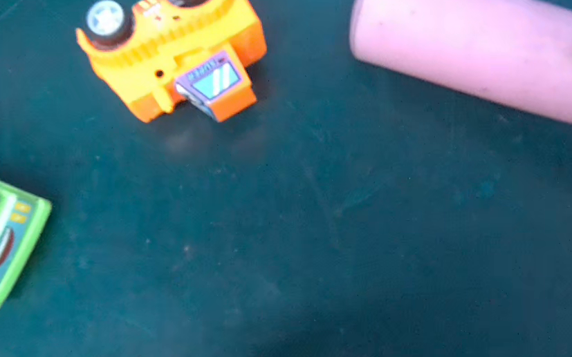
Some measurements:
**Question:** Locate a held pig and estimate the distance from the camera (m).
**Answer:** not in view

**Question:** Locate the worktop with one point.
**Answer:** (x=524, y=330)

